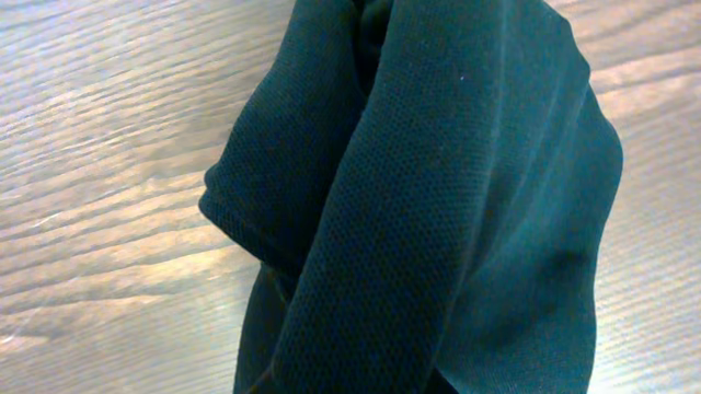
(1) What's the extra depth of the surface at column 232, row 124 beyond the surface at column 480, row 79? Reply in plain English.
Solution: Close to 13.8 centimetres.
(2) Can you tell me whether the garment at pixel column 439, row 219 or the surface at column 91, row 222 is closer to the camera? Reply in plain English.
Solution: the garment at pixel column 439, row 219
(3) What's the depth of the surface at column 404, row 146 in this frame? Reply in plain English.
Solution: I'd estimate 7.0 centimetres.
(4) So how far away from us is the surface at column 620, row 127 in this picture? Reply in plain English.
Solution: About 20.7 centimetres.
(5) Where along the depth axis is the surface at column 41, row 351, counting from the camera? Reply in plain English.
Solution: 20.9 centimetres or so.
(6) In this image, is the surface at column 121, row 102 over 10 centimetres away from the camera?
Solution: yes
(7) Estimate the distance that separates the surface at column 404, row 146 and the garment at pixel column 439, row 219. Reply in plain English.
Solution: Best guess: 1.6 centimetres.
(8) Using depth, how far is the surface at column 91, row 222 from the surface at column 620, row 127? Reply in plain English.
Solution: ~32.1 centimetres
